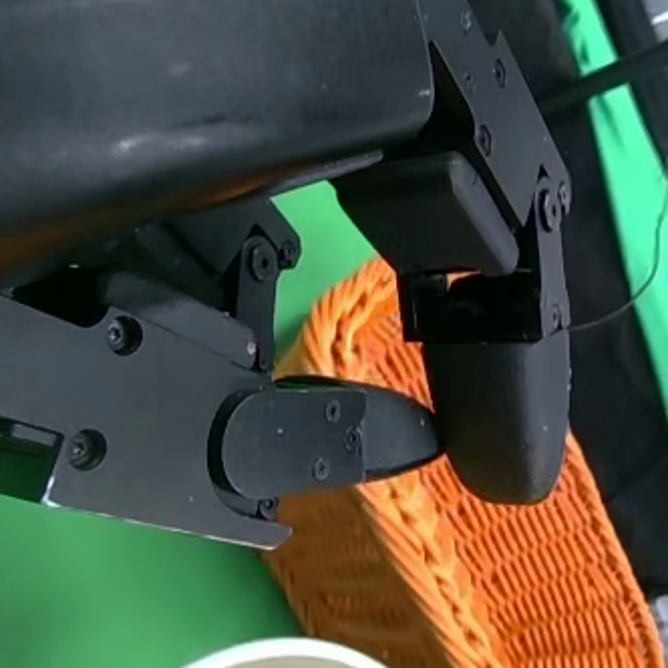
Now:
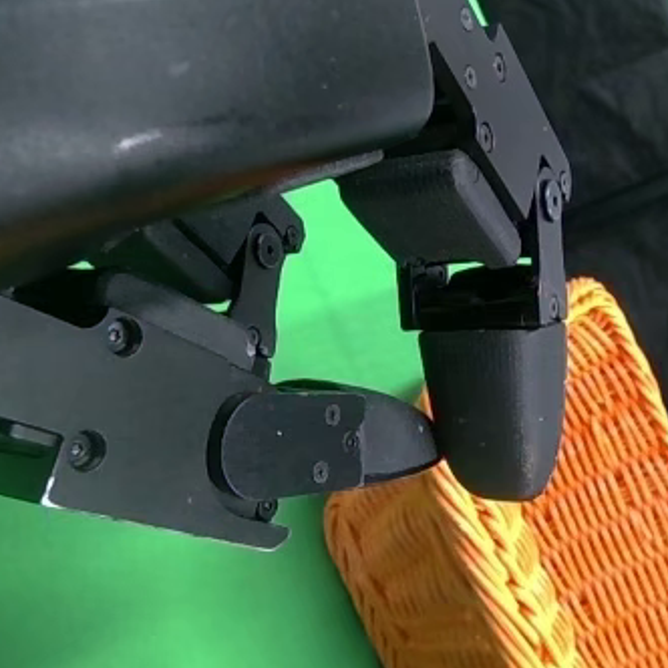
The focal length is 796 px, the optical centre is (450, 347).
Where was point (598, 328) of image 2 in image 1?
hidden
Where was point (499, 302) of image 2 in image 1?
moved
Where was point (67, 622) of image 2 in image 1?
out of view
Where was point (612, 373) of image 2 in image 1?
hidden
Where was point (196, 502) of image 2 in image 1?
on the gripper
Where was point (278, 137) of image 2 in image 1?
on the gripper
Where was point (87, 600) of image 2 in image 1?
out of view
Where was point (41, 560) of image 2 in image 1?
out of view
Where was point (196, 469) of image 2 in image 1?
on the gripper
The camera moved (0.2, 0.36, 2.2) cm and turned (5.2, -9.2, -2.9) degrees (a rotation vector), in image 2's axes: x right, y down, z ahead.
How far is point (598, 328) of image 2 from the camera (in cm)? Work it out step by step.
Same point in image 1: hidden, so can't triangulate
Depth by eye ≈ 36.4 cm
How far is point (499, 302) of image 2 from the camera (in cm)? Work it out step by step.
Same point in image 1: it moved, so can't triangulate
Depth by eye ≈ 15.1 cm
